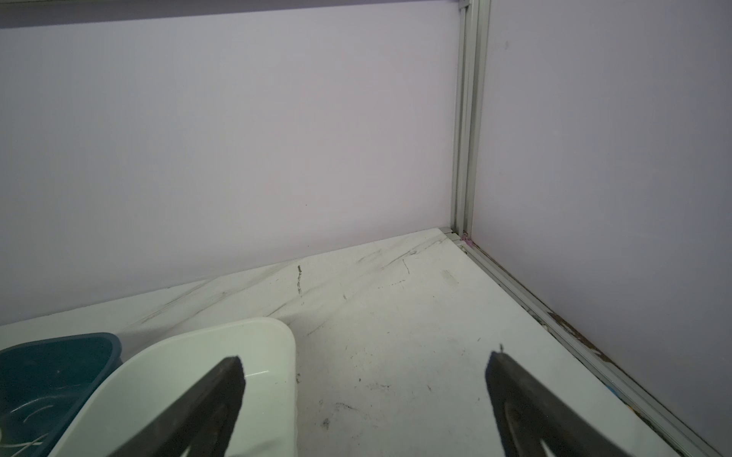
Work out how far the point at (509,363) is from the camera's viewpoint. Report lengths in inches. 3.3
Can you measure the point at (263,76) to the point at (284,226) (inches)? 8.9
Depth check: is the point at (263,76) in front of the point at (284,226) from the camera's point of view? yes
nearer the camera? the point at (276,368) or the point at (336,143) point at (276,368)
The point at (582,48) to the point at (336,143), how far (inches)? 12.8
